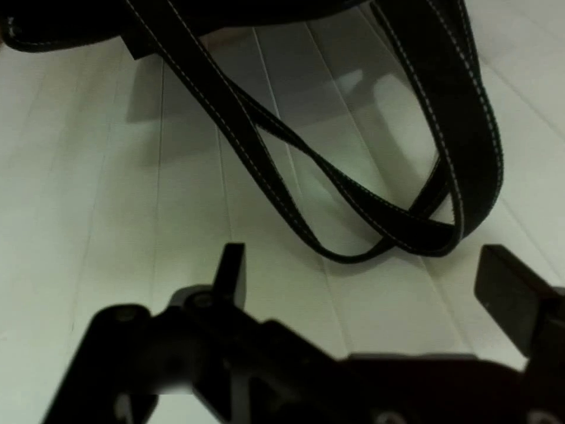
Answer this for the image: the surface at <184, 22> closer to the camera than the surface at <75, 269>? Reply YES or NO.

YES

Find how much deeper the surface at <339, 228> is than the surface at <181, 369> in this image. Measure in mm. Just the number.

298

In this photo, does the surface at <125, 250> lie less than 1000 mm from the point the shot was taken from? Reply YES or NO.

YES

